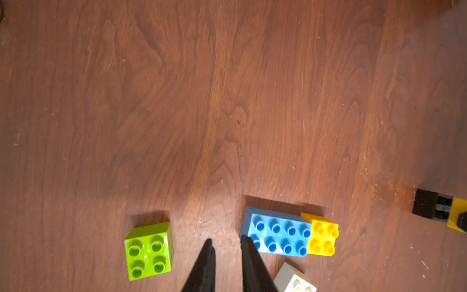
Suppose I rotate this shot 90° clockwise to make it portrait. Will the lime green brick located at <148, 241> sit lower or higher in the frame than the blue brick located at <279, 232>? higher
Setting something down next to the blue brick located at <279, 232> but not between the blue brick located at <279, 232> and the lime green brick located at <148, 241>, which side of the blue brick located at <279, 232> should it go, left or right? right
